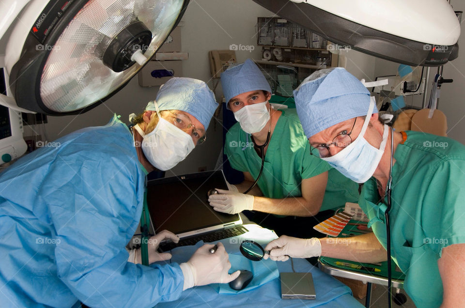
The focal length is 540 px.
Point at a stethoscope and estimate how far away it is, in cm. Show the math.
Pixel: (261, 152)
Endpoints: (246, 193), (271, 108)
Size in pixels = sqrt((271 - 246)^2 + (193 - 108)^2) = 89 px
Actual size ≈ 37.8 cm
Depth = focal length * actual size / size in pixels = 540 * 37.8 / 89 = 229.3 cm
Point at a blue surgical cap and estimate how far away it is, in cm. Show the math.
Pixel: (330, 100)
Endpoints: (297, 110), (365, 87)
Size in pixels = sqrt((365 - 297)^2 + (110 - 87)^2) = 72 px
Actual size ≈ 21.2 cm
Depth = focal length * actual size / size in pixels = 540 * 21.2 / 72 = 159.0 cm
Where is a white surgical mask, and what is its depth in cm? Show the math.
Pixel: (360, 154)
Endpoints: (346, 176), (374, 101)
Size in pixels = sqrt((374 - 346)^2 + (176 - 101)^2) = 80 px
Actual size ≈ 23.3 cm
Depth = focal length * actual size / size in pixels = 540 * 23.3 / 80 = 157.3 cm
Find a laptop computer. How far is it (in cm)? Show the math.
Pixel: (190, 209)
Endpoints: (147, 193), (246, 230)
Size in pixels = sqrt((246 - 147)^2 + (230 - 193)^2) = 106 px
Actual size ≈ 39.4 cm
Depth = focal length * actual size / size in pixels = 540 * 39.4 / 106 = 200.7 cm
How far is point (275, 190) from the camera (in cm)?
235.8
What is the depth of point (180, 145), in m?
1.782
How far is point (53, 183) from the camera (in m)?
1.417
